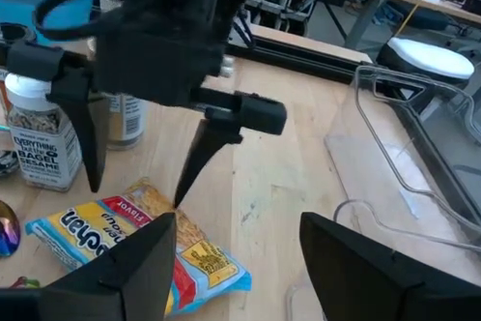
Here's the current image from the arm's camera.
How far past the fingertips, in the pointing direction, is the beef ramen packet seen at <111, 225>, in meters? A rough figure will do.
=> 0.11 m
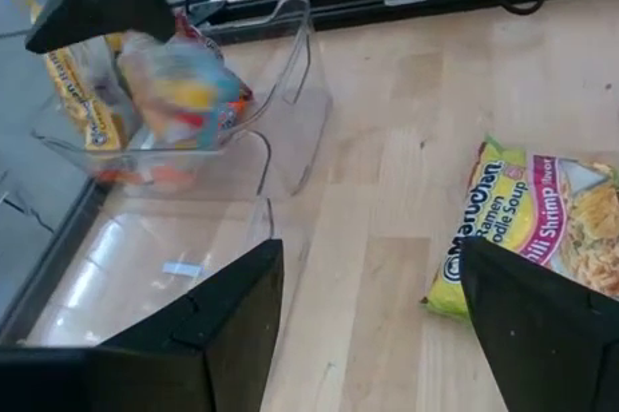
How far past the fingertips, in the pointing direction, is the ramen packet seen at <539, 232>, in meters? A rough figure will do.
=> 0.14 m
